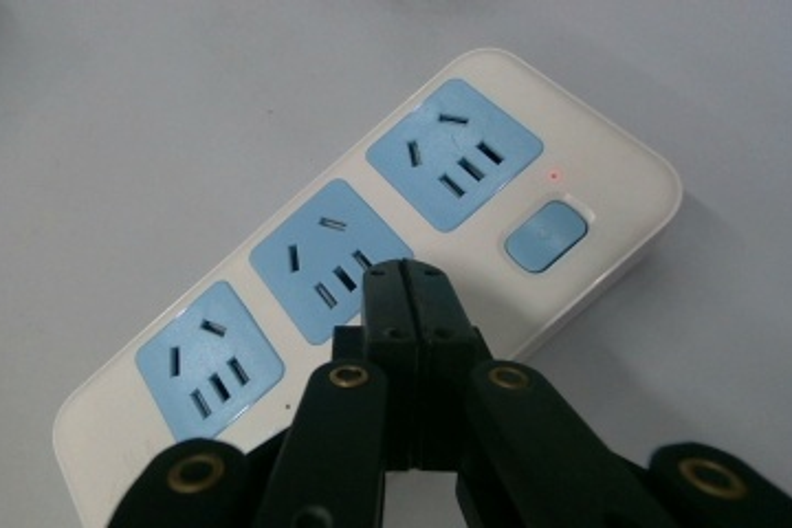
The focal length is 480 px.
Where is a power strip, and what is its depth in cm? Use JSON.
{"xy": [216, 364], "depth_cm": 12.3}
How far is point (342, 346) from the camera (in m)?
0.086
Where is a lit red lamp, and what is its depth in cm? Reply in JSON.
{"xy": [553, 172], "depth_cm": 11.4}
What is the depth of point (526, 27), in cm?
16.1
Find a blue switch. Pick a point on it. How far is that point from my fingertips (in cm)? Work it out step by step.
Where the fingertips would meet: at (389, 291), depth ≈ 11.2 cm
Blue switch: at (546, 234), depth ≈ 11.0 cm
Forward = object depth - fingertip depth = 11.0 - 11.2 = -0.2 cm
Right of the fingertips ≈ 3.6 cm
Down from the fingertips ≈ -1.3 cm
Distance = √(forward² + right² + down²) = √((-0.2)² + 3.6² + (-1.3)²) = 3.8 cm
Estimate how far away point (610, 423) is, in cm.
11.9
